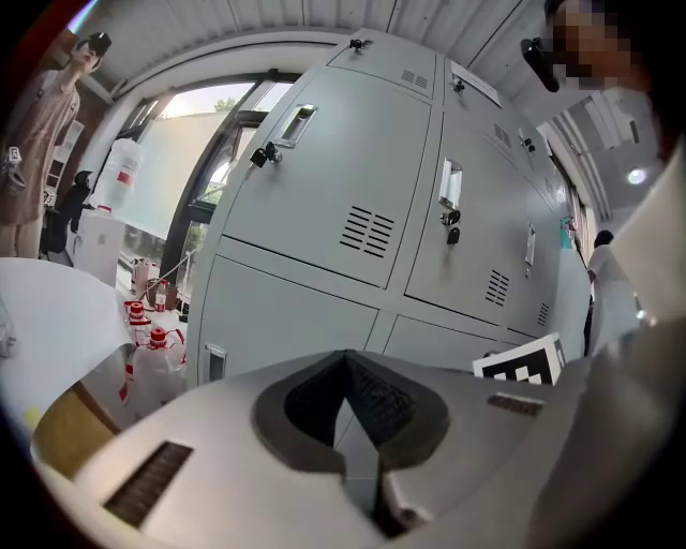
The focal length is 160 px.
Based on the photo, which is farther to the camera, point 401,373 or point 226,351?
point 226,351

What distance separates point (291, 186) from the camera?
8.34 inches

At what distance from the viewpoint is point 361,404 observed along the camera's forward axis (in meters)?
0.083

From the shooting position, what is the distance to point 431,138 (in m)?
0.231

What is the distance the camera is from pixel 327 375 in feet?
0.274

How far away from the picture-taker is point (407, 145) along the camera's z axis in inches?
8.92

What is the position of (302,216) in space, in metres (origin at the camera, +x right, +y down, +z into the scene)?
(-0.058, -0.081, 0.214)

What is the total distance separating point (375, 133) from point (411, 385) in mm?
332

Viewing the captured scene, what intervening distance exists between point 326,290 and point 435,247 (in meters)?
0.182

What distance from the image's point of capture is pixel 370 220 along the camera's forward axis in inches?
8.80

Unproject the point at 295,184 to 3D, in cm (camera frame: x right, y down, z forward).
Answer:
(-7.2, -13.0, 21.2)

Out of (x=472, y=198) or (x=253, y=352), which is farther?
(x=472, y=198)

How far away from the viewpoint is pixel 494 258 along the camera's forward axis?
9.79 inches

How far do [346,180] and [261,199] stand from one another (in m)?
0.129

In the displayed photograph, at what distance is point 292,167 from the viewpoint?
211mm

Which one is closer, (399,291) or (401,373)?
(401,373)

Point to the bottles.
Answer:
(149, 353)

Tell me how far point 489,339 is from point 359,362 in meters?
0.342
